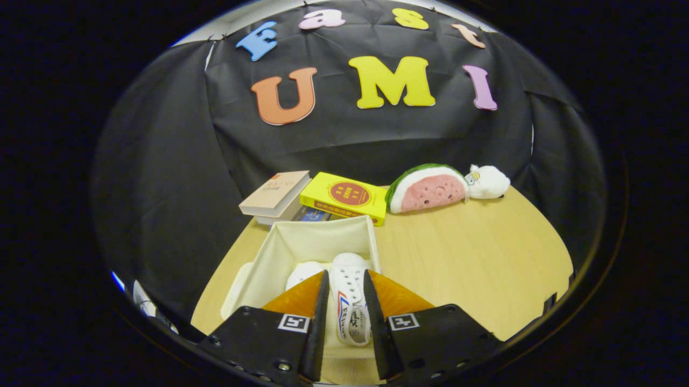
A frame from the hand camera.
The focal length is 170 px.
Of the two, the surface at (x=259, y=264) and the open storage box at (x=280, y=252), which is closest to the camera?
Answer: The surface at (x=259, y=264) is closest.
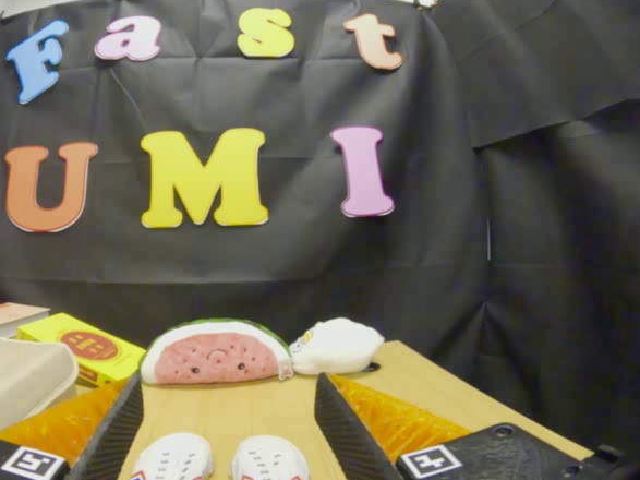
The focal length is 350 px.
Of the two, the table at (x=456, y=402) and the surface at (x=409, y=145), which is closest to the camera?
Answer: The table at (x=456, y=402) is closest.
